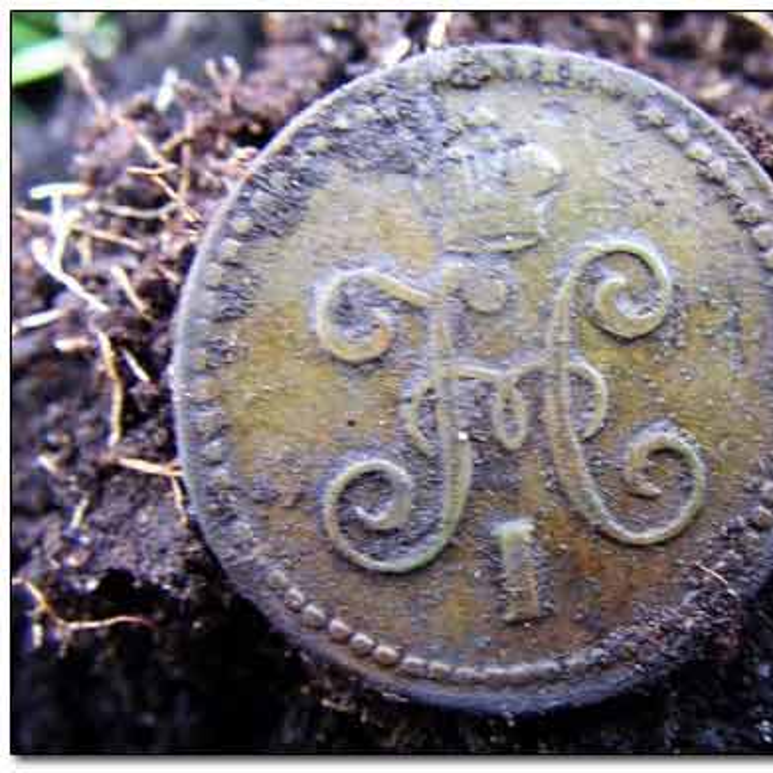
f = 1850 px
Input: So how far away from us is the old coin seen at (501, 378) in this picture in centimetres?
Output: Around 7.8 centimeters
